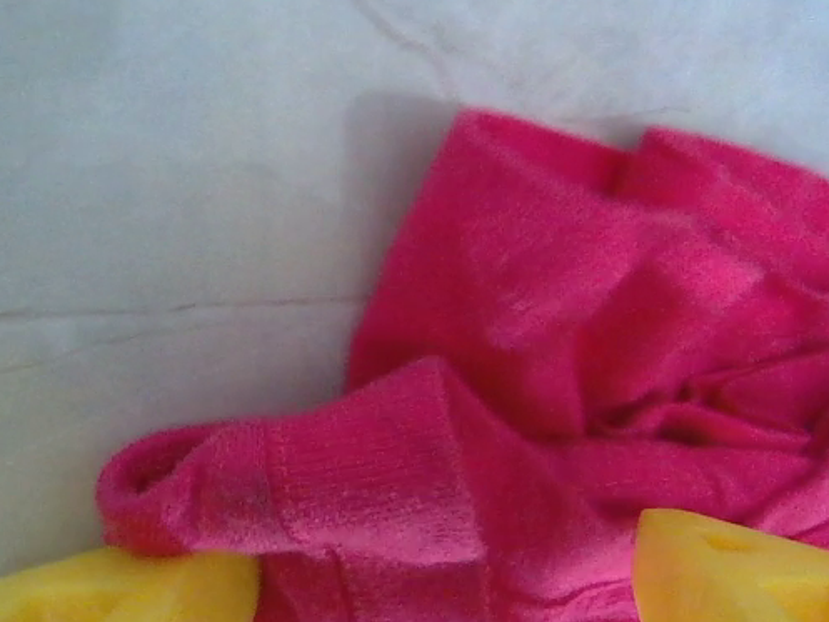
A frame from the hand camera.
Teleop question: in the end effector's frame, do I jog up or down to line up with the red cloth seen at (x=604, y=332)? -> up
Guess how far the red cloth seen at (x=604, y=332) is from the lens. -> around 9.5 cm
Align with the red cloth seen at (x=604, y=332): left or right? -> right
